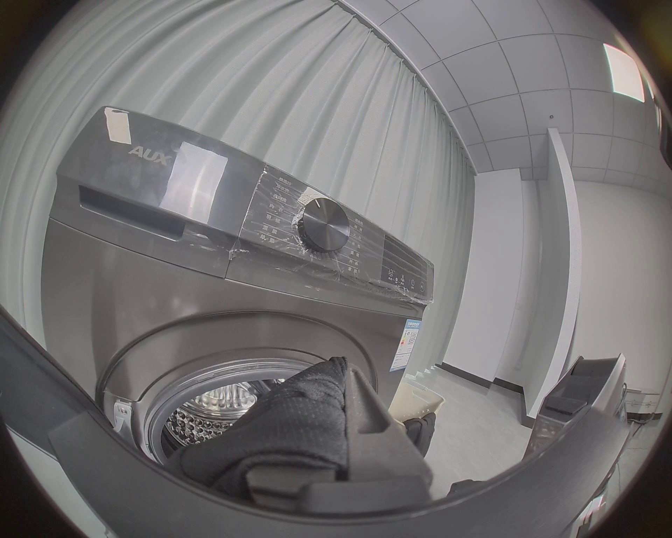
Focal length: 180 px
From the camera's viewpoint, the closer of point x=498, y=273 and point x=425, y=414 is point x=425, y=414.
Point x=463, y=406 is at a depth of 111.7 cm.
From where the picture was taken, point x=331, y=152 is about 80.4 cm away.
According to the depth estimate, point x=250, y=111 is 55.3 cm from the camera.
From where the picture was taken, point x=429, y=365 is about 179.7 cm away.
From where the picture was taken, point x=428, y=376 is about 170.3 cm away.
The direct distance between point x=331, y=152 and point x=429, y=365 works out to 225.0 cm.
